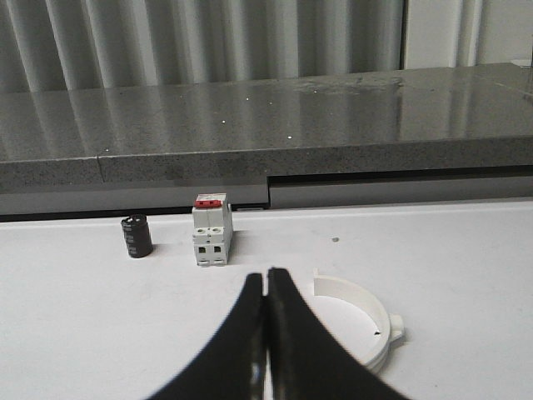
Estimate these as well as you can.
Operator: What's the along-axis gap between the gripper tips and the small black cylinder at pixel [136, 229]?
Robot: Around 34.1 cm.
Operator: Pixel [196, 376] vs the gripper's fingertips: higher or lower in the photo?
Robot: Lower.
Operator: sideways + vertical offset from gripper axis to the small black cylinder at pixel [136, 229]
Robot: Left 15.7 cm, down 14.4 cm.
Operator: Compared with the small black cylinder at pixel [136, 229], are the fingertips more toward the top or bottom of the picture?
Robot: Bottom.
